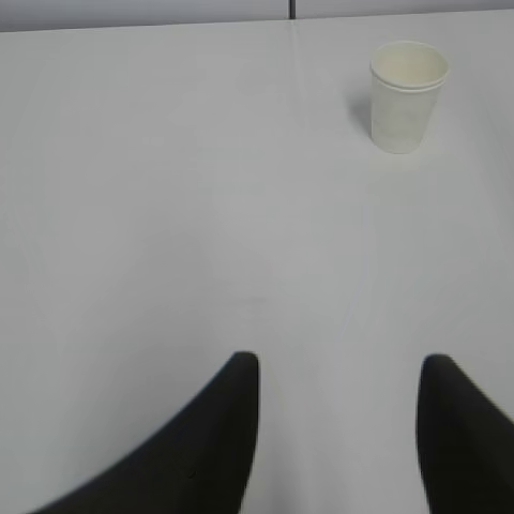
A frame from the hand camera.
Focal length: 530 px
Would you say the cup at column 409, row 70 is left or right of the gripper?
right
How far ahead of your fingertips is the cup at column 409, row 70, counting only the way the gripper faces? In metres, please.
0.431
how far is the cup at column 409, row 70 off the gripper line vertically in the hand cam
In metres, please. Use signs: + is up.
0.042
